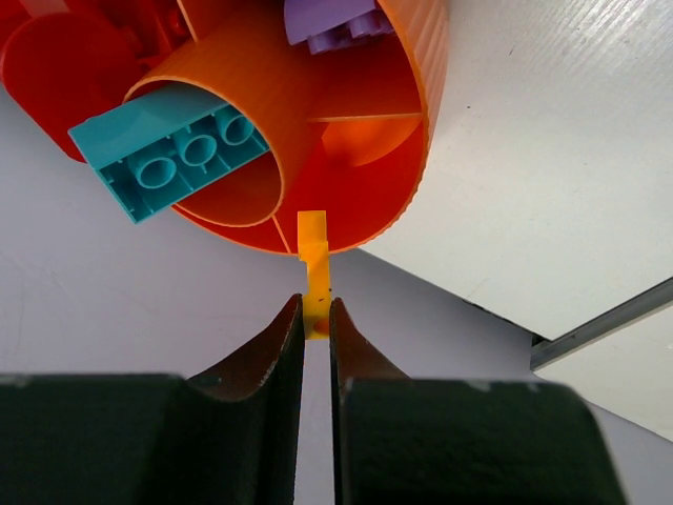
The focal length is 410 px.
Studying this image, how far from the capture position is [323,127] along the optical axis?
0.526 feet

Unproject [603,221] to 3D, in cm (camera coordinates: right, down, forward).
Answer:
(15.6, -2.0, 23.7)

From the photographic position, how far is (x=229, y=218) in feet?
0.546

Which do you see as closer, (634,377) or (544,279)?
(544,279)

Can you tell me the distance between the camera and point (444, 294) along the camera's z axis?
1.269ft

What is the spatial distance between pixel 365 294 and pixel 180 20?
0.271 meters

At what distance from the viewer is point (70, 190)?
35.6cm

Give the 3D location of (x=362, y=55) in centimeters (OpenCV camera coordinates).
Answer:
(1.0, -7.5, 15.4)

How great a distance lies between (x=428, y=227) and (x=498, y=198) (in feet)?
0.181

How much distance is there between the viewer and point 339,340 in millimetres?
101

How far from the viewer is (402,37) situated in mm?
114

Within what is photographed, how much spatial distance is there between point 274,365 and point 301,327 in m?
0.045

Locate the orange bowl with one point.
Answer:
(415, 126)

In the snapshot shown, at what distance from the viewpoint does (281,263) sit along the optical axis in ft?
1.214

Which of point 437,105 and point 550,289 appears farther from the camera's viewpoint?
point 550,289

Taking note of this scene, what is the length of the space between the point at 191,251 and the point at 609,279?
1.034 feet

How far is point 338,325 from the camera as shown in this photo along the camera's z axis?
11.2cm

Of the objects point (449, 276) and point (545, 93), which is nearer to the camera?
point (545, 93)
